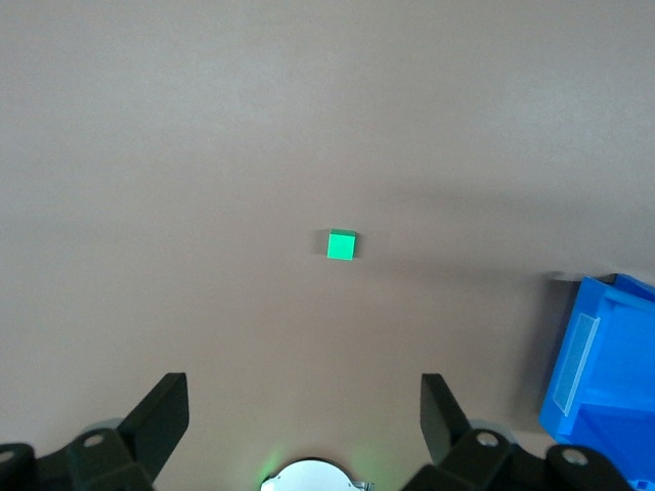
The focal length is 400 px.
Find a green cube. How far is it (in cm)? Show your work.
Location: (342, 239)
Endpoints: (340, 258), (342, 230)
Apparent span = √((342 - 340)² + (258 - 230)²) = 28 px
Physical span ≈ 4.0 cm
Distance = focal length · physical span / apparent span = 400 · 4.0 / 28 = 57.1 cm
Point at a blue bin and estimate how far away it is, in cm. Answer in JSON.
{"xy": [599, 404], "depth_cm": 60.8}
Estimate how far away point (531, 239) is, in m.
0.56
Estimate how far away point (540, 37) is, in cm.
48.5
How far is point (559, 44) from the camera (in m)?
0.49
